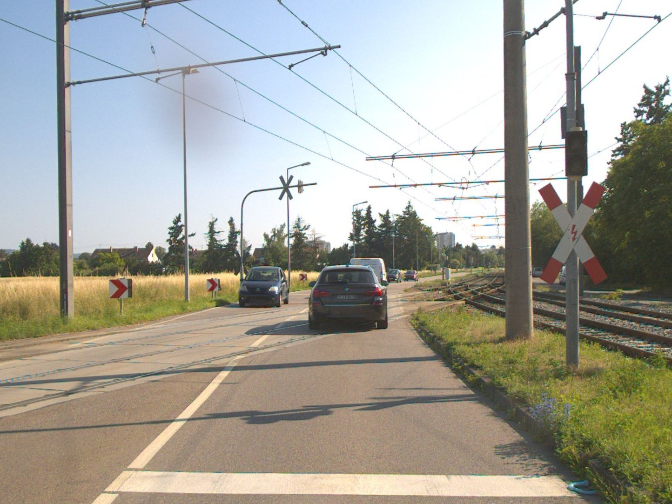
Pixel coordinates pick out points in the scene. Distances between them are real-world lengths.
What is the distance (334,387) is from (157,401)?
219cm

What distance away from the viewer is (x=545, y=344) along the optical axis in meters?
11.5

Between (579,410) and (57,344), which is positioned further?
(57,344)

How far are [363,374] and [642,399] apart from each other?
3940mm

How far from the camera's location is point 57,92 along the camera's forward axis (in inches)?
733

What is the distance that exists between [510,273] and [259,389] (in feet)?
19.4

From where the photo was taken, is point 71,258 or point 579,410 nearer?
point 579,410

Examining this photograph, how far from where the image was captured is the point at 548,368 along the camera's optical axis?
9109 mm

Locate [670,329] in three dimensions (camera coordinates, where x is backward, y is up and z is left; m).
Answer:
(-18.25, -1.78, -8.11)

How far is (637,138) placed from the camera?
45920 millimetres

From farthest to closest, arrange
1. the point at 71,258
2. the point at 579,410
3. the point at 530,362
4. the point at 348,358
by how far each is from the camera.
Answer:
the point at 71,258, the point at 348,358, the point at 530,362, the point at 579,410

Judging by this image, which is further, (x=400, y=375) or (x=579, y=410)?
(x=400, y=375)

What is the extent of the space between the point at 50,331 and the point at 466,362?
10.5 m

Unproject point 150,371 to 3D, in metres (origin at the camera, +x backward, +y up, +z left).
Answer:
(-10.39, -1.57, 2.57)

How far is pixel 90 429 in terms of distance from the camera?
6.69 metres

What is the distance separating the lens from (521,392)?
7805 millimetres

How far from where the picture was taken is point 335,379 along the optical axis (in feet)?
32.0

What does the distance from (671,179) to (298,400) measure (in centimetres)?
4104

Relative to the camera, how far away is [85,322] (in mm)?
18467

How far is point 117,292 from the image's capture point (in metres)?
20.8

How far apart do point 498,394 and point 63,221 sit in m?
13.5

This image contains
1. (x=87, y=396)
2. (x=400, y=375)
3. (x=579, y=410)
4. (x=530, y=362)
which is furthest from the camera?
(x=400, y=375)

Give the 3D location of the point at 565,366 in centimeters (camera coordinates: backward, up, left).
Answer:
(-888, -129, -271)
